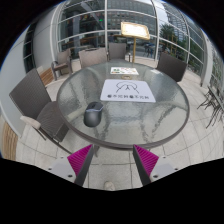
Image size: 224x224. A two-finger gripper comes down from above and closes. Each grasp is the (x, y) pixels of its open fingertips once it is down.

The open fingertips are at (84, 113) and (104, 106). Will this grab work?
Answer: Yes

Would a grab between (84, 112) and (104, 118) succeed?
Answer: Yes

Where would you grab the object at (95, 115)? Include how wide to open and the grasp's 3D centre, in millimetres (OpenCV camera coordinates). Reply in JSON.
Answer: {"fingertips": [[83, 115], [103, 117]], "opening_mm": 82, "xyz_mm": [-72, 18, 328]}

